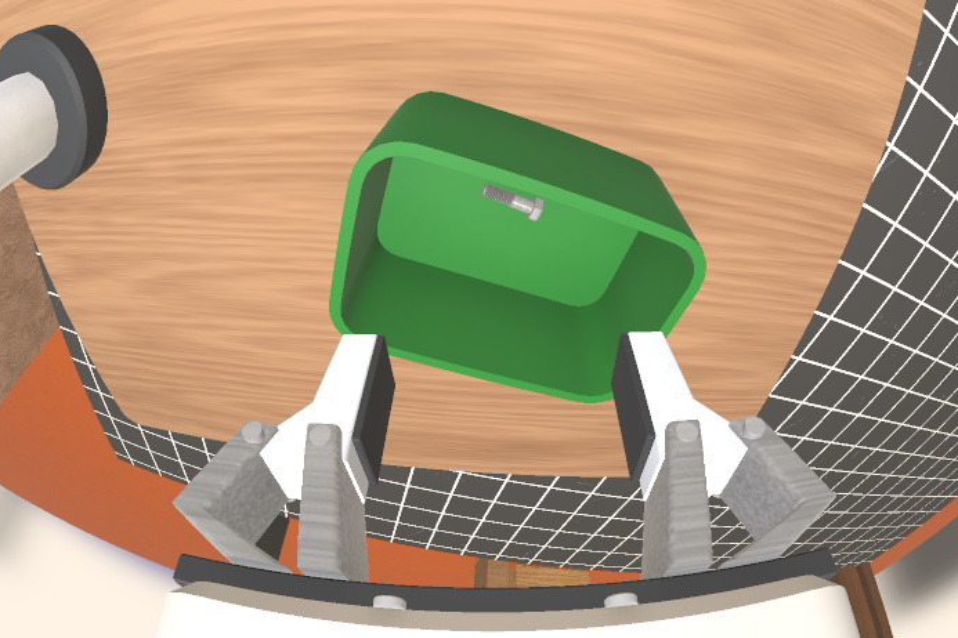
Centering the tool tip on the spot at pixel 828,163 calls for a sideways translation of 16cm right.
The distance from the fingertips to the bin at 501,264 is 12cm.
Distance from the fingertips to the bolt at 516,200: 10cm.
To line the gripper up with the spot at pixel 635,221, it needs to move 4cm right.
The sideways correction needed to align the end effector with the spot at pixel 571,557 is 7cm right.
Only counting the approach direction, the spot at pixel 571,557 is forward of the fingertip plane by 11cm.
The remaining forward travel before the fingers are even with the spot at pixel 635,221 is 5cm.
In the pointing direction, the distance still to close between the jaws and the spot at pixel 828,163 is 11cm.
